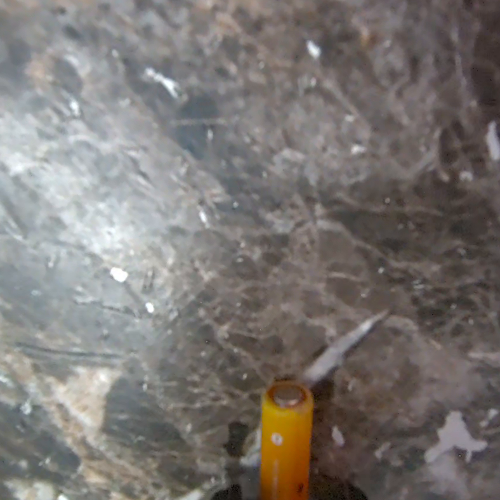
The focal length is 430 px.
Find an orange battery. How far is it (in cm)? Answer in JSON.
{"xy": [286, 400], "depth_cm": 8.5}
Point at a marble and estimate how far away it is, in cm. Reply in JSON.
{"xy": [320, 103], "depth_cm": 7.4}
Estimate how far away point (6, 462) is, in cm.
9.6
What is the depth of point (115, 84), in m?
0.07
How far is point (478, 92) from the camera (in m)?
0.07
